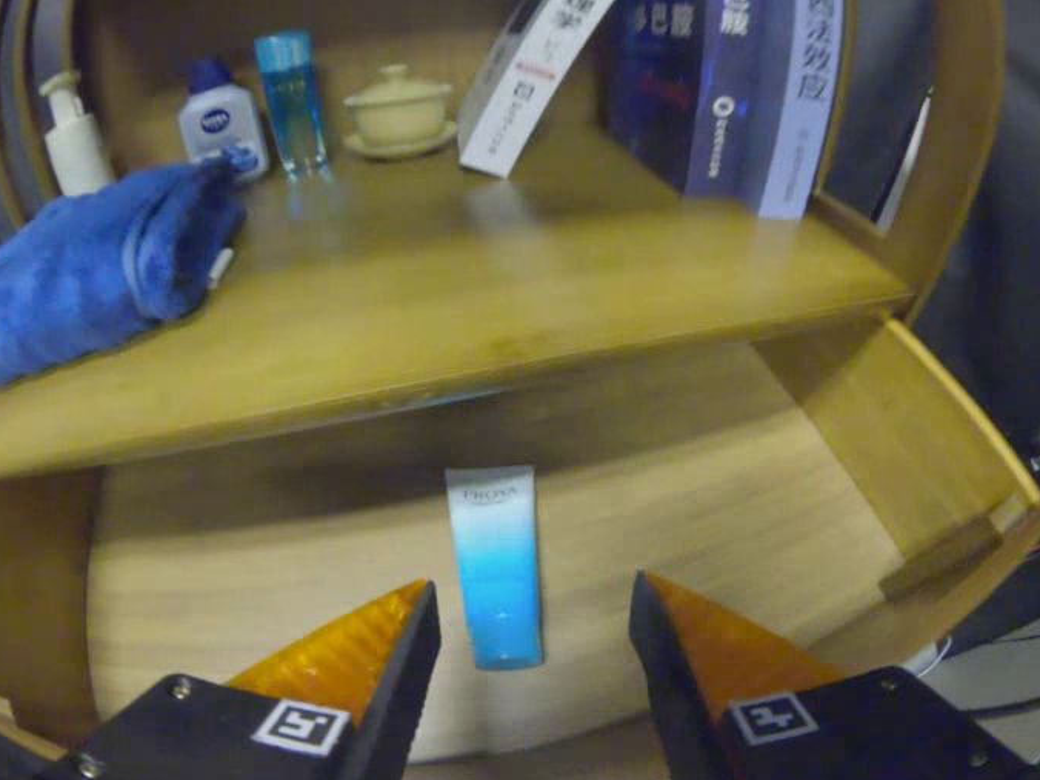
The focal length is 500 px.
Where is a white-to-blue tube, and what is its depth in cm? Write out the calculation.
Location: (494, 508)
Endpoints: (459, 570), (536, 566)
Apparent size = sqrt((536 - 459)^2 + (570 - 566)^2) = 77 px
True size: about 3.6 cm
Distance = focal length * true size / apparent size = 500 * 3.6 / 77 = 23.4 cm
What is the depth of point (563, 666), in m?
0.205
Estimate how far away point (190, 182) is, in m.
0.196
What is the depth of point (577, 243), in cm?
23.3
